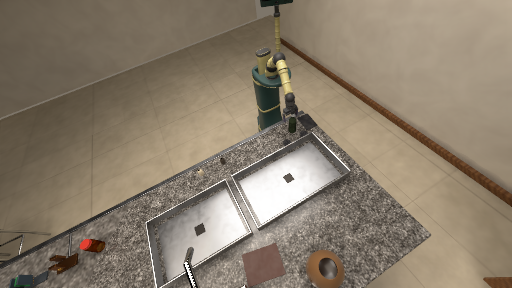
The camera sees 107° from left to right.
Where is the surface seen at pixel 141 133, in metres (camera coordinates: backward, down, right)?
(-3.413, -0.187, -2.039)

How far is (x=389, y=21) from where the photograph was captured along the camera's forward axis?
2328mm

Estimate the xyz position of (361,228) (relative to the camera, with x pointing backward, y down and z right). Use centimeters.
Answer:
(-126.9, 56.0, 69.9)

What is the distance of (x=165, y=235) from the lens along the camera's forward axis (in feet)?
4.63

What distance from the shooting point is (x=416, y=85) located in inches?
94.22

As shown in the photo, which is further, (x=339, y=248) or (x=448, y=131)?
(x=448, y=131)

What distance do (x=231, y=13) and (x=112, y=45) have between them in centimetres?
298.0

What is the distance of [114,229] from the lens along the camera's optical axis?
1.49 m

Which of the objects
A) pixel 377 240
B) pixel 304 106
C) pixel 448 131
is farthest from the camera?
pixel 304 106

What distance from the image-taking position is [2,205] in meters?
2.91

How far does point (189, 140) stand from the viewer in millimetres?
3167

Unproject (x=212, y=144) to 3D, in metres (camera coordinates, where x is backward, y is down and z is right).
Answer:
(-3.054, 0.008, -0.693)

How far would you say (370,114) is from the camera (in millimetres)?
2980

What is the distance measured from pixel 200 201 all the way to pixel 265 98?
131.5 centimetres

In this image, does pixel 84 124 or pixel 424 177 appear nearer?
pixel 424 177

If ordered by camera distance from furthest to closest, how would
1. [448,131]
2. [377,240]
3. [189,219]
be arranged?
[448,131], [189,219], [377,240]

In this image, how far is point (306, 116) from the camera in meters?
1.88

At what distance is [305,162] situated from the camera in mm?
1604

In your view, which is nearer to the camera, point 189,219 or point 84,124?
point 189,219

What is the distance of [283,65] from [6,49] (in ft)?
18.31

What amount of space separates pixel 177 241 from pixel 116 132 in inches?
120.62

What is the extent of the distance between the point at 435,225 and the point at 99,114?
5.60 meters

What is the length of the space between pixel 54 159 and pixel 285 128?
408.5 centimetres
